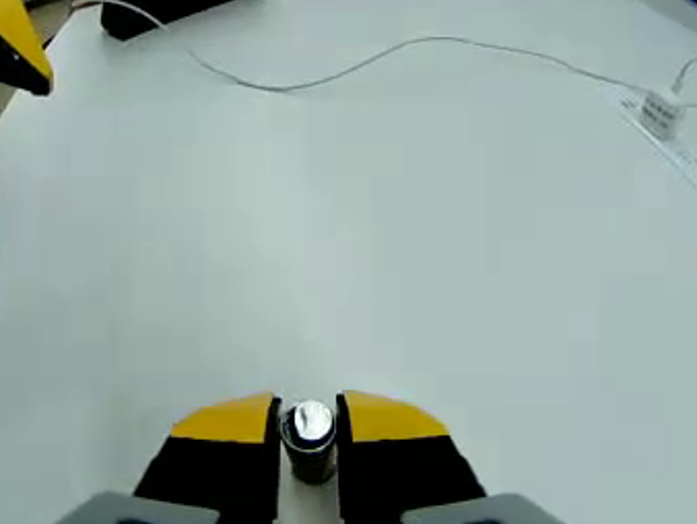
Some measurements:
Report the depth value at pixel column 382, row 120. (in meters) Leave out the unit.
0.297
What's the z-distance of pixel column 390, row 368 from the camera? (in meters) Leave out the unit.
0.181
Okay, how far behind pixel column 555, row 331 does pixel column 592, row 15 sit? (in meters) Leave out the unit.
0.350
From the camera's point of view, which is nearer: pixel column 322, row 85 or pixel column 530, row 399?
pixel column 530, row 399
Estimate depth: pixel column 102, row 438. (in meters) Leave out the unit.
0.148
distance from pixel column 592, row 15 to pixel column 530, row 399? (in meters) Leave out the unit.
0.664
